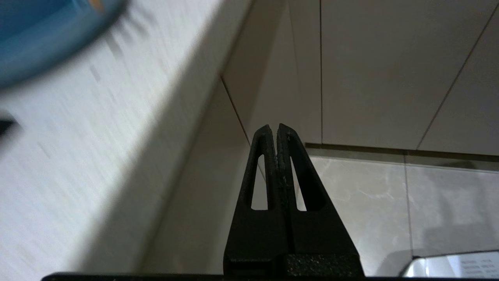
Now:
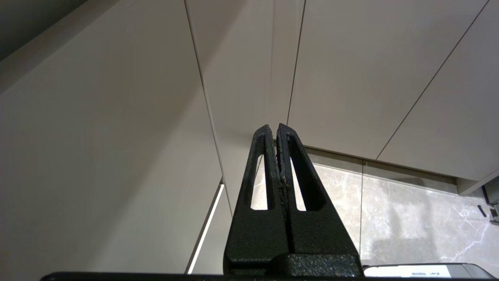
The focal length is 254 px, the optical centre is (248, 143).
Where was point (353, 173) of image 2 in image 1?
[395, 164]
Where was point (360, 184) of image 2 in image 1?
[404, 175]
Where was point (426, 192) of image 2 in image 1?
[478, 174]
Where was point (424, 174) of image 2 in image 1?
[473, 156]
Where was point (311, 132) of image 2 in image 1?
[345, 131]
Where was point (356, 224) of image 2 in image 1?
[404, 215]
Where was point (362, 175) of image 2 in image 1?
[405, 166]
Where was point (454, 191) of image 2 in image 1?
out of view
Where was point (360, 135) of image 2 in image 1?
[396, 129]
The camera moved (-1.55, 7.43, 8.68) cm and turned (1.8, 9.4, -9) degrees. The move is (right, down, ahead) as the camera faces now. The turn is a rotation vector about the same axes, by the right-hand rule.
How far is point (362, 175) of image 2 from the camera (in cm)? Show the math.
In image 1: (405, 166)
Lens distortion: small
Without the rotation = (405, 166) rotated by (-1.8, -9.4, 9) degrees = (347, 191)
Parallax in y = 191 - 175 = 16 px
Pixels from centre = 191 - 143 = 48 px
Depth = (focal length * move down - pixels from centre * move ahead) / parallax = (254 * 7.43 - 48 * 8.68) / 16 = (1887.22 - 416.64) / 16 = 1470.58 / 16 = 91.9 cm
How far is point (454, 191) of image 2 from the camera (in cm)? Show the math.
In image 1: out of view, so can't triangulate
Estimated depth: about 85.3 cm
